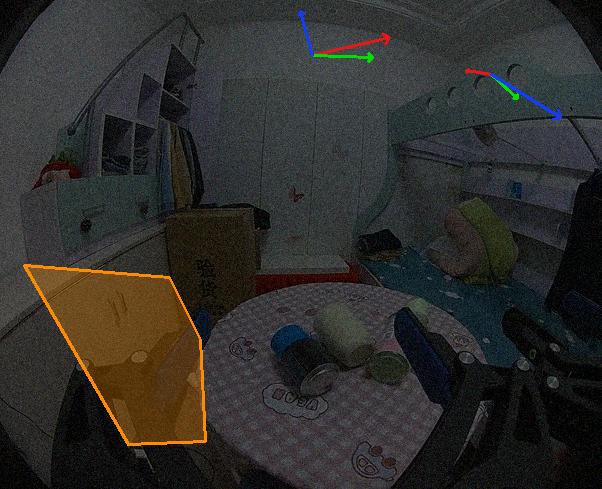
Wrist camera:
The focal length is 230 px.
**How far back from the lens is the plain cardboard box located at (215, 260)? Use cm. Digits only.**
113.3

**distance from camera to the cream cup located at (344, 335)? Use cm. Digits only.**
34.8

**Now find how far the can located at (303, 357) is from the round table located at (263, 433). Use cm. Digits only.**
12.3

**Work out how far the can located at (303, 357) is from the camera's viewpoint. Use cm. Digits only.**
29.7

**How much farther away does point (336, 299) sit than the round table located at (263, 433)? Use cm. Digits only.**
36.7

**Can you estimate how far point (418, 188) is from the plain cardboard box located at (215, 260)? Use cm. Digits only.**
176.3

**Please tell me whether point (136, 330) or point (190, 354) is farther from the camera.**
point (136, 330)

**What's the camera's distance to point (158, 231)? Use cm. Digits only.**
102.1

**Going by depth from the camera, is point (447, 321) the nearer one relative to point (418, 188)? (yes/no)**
yes

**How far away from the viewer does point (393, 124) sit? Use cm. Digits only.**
159.9

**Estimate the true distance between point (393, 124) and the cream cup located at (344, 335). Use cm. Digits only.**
181.1

